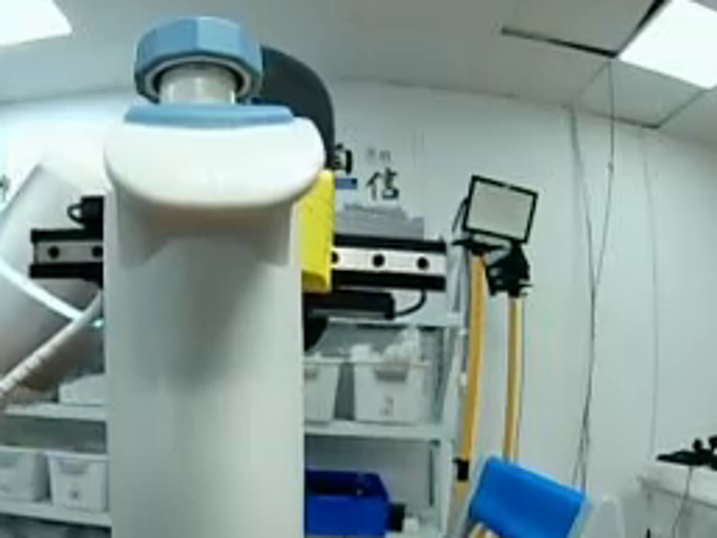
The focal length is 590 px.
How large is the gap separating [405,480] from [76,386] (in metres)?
1.527

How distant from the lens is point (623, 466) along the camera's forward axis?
2.736 metres

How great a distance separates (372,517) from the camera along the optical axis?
6.516 feet

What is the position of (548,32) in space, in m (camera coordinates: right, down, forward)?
(0.893, -1.085, 2.423)

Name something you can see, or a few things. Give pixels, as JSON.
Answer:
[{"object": "pipette", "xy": [213, 531]}]

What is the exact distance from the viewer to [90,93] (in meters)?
2.849

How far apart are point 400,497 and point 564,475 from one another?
853 millimetres

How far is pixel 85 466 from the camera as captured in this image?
197.5 cm

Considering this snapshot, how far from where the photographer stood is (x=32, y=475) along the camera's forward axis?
198.1 cm

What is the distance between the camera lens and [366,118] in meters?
2.936

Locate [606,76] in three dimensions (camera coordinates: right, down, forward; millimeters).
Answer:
(1295, -1017, 2717)

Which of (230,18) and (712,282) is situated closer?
(230,18)

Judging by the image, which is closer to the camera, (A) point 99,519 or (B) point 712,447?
(A) point 99,519

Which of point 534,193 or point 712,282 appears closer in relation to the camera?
point 534,193

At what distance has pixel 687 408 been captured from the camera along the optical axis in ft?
9.317

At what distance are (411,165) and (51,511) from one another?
2273 millimetres

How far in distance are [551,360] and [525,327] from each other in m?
0.206

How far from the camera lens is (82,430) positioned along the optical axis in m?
2.421
